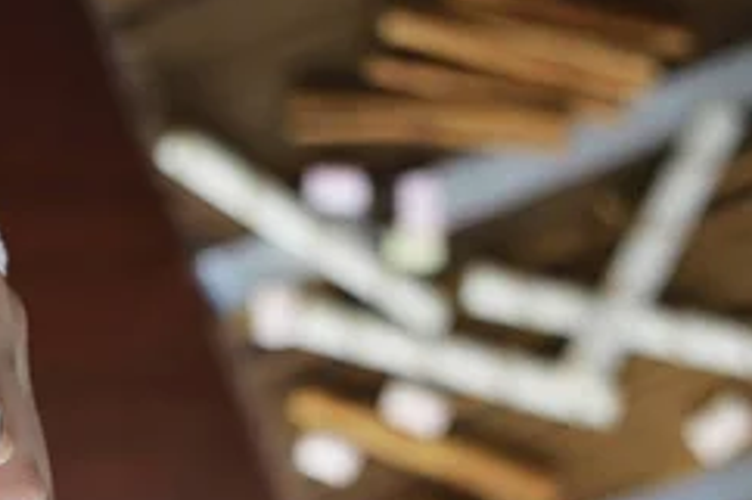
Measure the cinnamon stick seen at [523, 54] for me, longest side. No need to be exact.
Around 3in
